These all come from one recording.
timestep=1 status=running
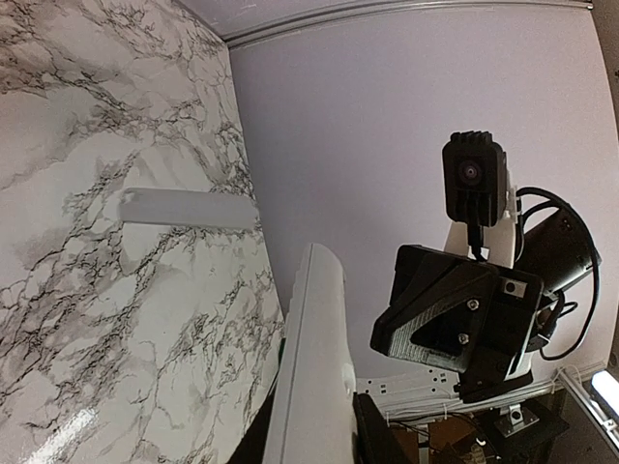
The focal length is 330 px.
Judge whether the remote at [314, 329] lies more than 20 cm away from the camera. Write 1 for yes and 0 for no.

0

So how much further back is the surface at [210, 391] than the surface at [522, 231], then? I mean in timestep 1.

19.3 cm.

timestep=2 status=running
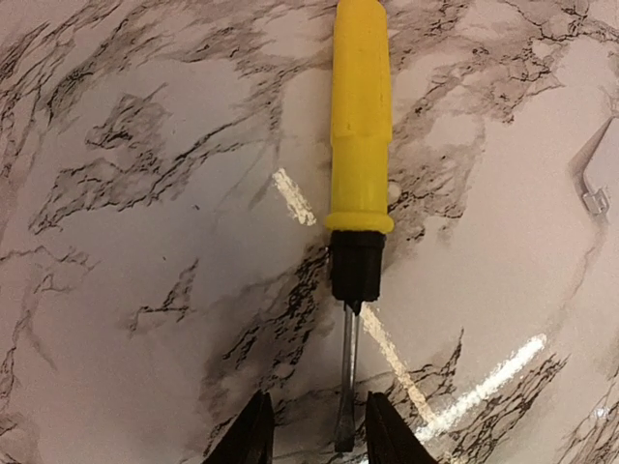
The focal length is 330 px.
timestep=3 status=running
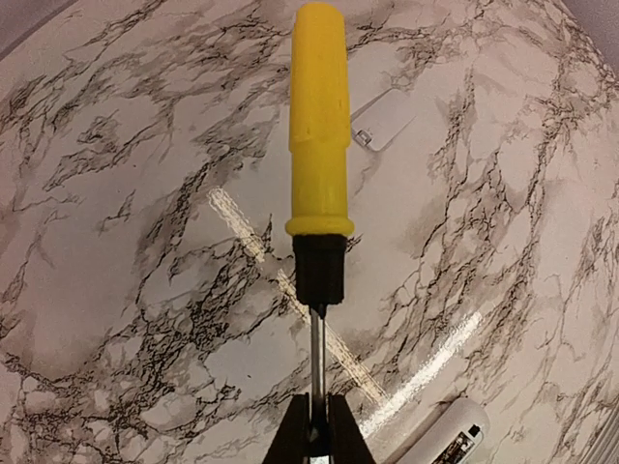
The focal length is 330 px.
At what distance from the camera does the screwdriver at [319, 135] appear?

8.6 cm.

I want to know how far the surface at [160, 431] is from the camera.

16.9 cm.

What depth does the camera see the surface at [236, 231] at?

19.4 cm.

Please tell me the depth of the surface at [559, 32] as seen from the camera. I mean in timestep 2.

10.9 cm.

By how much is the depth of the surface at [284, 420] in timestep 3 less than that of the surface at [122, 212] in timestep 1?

20.9 cm.

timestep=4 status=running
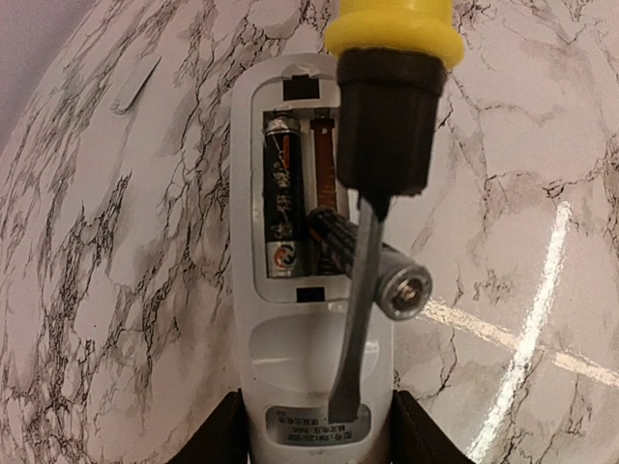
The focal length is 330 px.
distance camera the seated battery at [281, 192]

8.1 cm.

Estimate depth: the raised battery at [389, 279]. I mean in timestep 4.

5.0 cm.

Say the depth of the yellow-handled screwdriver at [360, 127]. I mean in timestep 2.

8.5 cm.

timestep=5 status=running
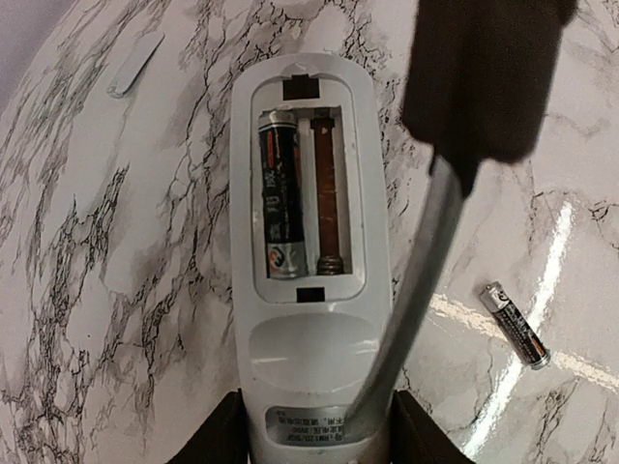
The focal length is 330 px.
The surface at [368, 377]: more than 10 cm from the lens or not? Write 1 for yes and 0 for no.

0

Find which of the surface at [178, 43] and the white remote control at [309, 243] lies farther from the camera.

The surface at [178, 43].

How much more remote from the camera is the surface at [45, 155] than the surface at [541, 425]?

10.6 cm.

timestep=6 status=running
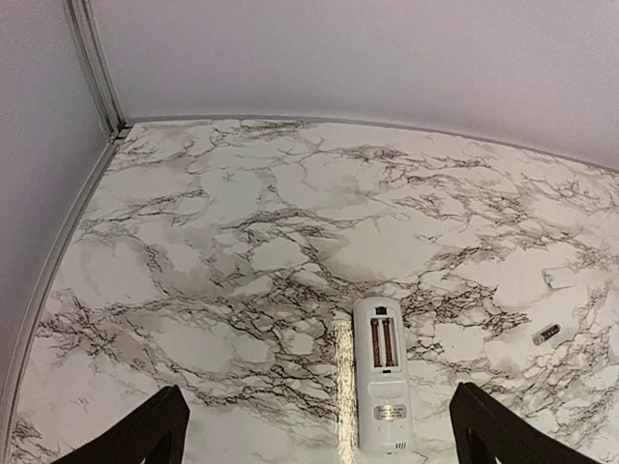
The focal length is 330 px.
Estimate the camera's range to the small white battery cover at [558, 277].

33.7 cm.

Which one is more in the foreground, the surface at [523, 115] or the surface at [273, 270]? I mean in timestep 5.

The surface at [273, 270].

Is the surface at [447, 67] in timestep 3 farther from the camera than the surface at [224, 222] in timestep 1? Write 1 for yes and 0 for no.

0

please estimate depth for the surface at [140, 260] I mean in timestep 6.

32.2 cm.

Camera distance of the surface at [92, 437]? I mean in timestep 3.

15.7 cm.

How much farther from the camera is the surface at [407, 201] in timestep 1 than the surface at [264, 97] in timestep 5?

58.6 cm.

